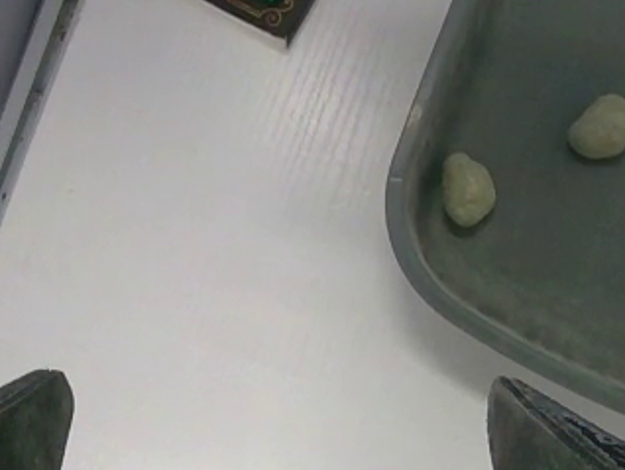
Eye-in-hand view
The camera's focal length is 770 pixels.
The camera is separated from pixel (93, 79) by 41.4 cm.
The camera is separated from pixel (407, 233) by 32.9 cm.
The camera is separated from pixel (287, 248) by 39.2 cm.
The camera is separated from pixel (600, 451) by 11.0 cm.
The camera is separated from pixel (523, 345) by 32.3 cm.
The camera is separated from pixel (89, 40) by 41.7 cm.
